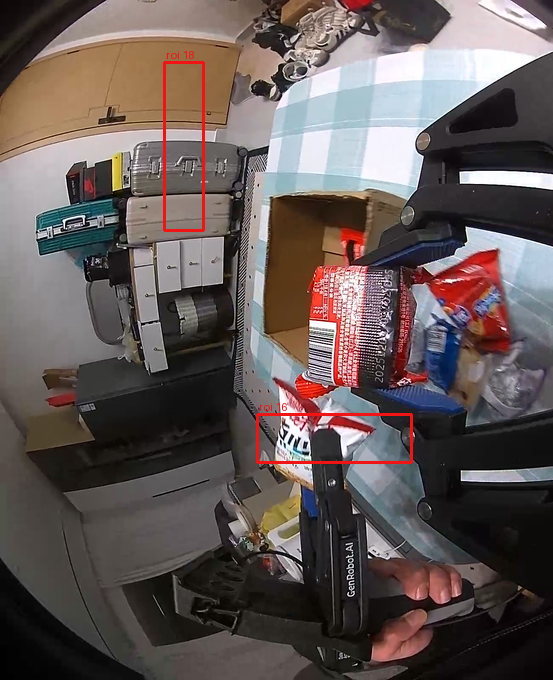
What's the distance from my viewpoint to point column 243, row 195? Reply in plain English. Somewhere near 1.684 m.
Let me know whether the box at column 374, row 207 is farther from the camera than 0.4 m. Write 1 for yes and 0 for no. 0
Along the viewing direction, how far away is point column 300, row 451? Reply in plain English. 0.170 m or so.
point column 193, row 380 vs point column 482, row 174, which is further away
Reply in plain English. Point column 193, row 380 is farther.
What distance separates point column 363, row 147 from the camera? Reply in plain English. That's 0.288 m.
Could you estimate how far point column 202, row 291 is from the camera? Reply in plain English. Approximately 2.086 m.
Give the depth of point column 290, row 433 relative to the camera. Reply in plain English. Its depth is about 0.176 m.
